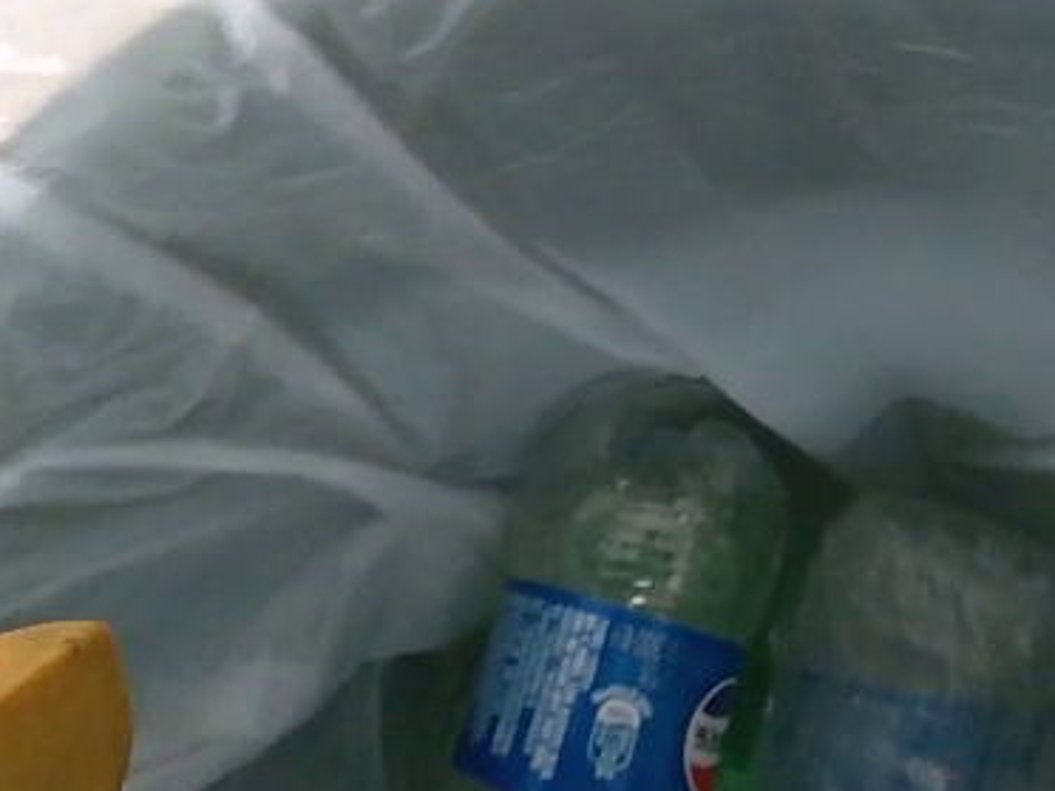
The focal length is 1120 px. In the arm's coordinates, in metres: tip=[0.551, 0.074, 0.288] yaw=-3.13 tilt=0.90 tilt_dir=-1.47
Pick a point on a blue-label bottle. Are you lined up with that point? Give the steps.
Blue-label bottle: pixel (605, 710)
Spot straight below the gripper: (703, 740)
Offset right in the picture ~ -0.020 m
Offset up in the picture ~ 0.005 m
Picture right, in the arm's axes = (cos(yaw), sin(yaw)) = (cos(-3.13), sin(-3.13)) = (-1.000, -0.012)
Picture up, in the arm's axes = (-sin(yaw), cos(yaw)) = (0.012, -1.000)
Move = offset right * picture right + offset up * picture up = -0.020 * (-1.000, -0.012) + 0.005 * (0.012, -1.000) = (0.020, -0.005) m
New position = tip + move = (0.551, 0.074) + (0.020, -0.005) = (0.571, 0.069) m
Distance to move = sqrt(0.020**2 + (-0.005)**2) = 0.021 m
Lined up (within 0.02 m)? 0.021 >= 0.02, so no
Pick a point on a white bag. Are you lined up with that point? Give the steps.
White bag: pixel (894, 26)
Spot straight below the gripper: (703, 740)
Offset right in the picture ~ 0.035 m
Offset up in the picture ~ 0.082 m
Picture right, in the arm's axes = (cos(yaw), sin(yaw)) = (cos(-3.13), sin(-3.13)) = (-1.000, -0.012)
Picture up, in the arm's axes = (-sin(yaw), cos(yaw)) = (0.012, -1.000)
Move = offset right * picture right + offset up * picture up = 0.035 * (-1.000, -0.012) + 0.082 * (0.012, -1.000) = (-0.034, -0.082) m
New position = tip + move = (0.551, 0.074) + (-0.034, -0.082) = (0.517, -0.008) m
Distance to move = sqrt((-0.034)**2 + (-0.082)**2) = 0.089 m
Lined up (within 0.02 m)? 0.089 >= 0.02, so no
